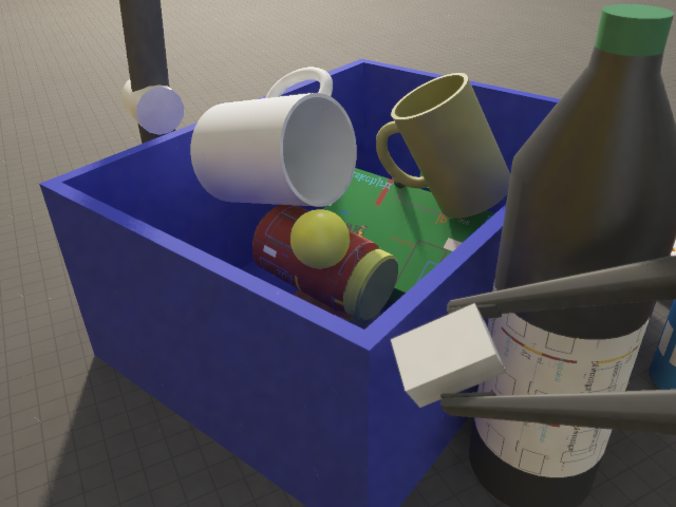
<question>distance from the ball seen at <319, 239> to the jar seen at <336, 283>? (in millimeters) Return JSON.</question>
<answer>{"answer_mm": 47}</answer>
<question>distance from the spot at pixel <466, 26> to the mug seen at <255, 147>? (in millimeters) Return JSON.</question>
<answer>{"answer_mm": 1257}</answer>
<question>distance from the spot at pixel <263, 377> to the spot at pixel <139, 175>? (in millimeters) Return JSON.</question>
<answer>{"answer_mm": 228}</answer>
